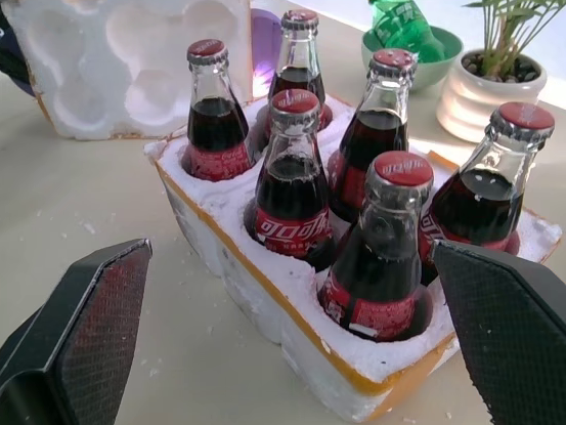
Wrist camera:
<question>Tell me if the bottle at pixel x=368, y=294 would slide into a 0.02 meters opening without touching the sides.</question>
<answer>No</answer>
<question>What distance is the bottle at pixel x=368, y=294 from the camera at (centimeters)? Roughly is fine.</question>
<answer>~20 centimeters</answer>
